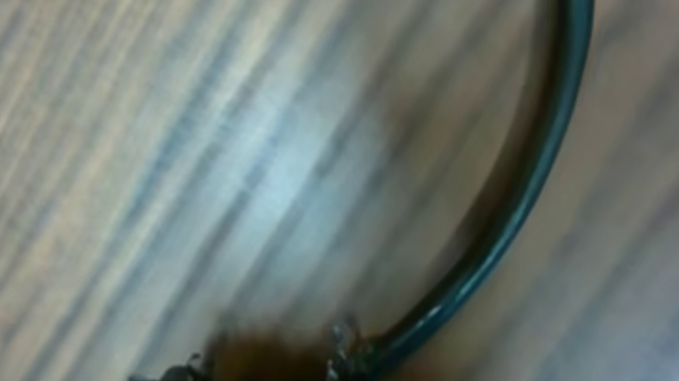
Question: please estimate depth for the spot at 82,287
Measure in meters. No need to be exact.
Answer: 0.11m.

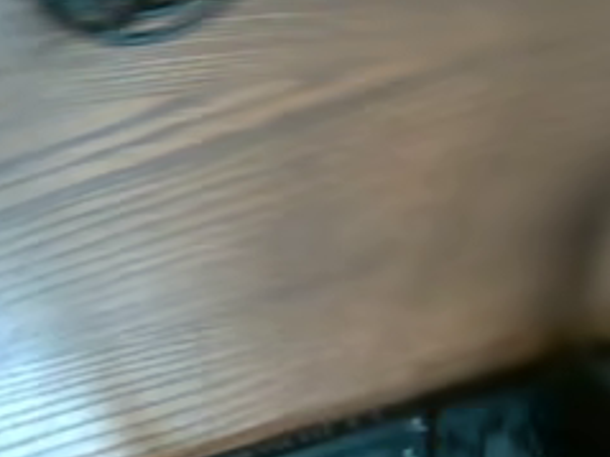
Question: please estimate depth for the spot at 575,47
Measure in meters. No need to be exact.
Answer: 0.49m.

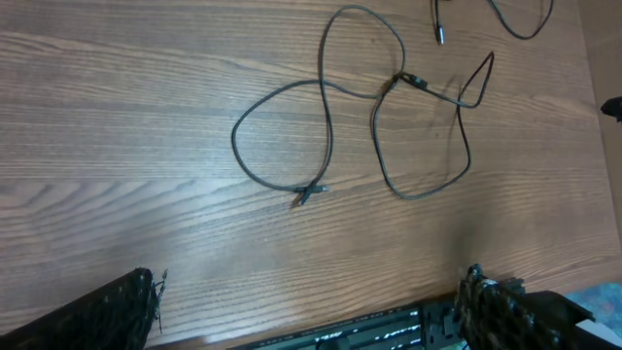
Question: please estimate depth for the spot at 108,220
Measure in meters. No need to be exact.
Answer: 0.34m.

